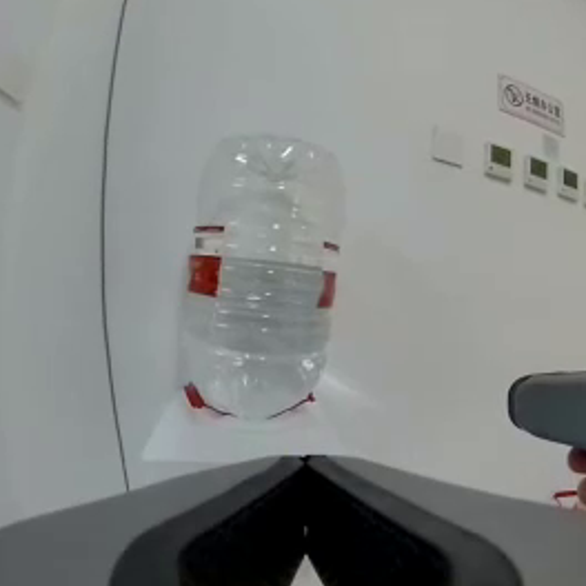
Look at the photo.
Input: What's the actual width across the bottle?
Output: 22.2 cm
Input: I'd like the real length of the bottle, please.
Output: 44.6 cm
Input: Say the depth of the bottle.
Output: 46.5 cm
